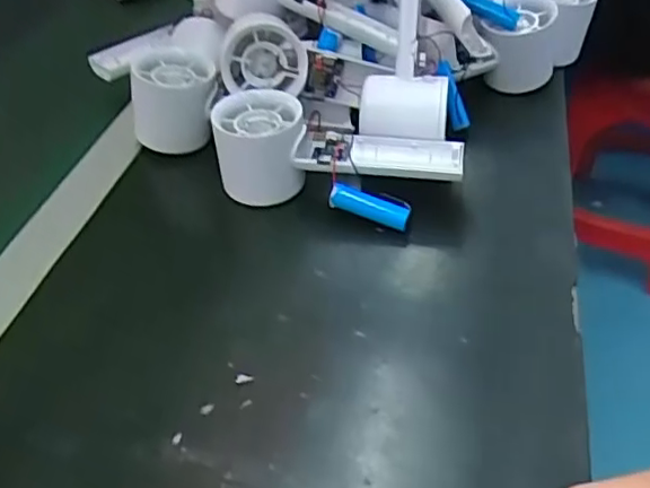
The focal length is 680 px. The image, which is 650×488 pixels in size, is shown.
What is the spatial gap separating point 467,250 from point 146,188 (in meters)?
0.22

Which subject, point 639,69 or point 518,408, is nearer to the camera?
point 518,408

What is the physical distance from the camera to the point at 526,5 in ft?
1.73

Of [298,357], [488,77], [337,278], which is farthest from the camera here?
[488,77]

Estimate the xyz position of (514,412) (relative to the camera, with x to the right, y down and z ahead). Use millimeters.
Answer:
(89, 80, 323)

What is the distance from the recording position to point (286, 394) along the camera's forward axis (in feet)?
1.10

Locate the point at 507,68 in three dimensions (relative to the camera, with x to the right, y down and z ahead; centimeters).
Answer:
(14.1, -13.6, 53.0)

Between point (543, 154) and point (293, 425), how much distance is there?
0.892 feet

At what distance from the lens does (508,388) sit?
13.14 inches

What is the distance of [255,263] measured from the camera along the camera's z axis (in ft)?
1.37

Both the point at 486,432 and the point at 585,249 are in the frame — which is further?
the point at 585,249

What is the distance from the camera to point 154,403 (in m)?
0.33

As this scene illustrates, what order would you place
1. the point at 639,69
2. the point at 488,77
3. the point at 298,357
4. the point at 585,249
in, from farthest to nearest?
the point at 585,249
the point at 639,69
the point at 488,77
the point at 298,357

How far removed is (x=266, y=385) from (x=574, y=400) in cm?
14.8

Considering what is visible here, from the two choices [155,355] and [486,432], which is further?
[155,355]

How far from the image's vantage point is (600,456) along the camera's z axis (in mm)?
1667

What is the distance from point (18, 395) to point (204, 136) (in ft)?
0.70

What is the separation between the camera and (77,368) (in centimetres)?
35.1

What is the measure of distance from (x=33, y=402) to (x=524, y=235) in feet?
0.96

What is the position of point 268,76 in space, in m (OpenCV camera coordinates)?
(-0.039, -0.114, 0.465)

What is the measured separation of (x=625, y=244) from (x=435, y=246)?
42.66 inches

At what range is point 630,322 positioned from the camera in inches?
61.02

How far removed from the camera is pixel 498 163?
47.3 centimetres
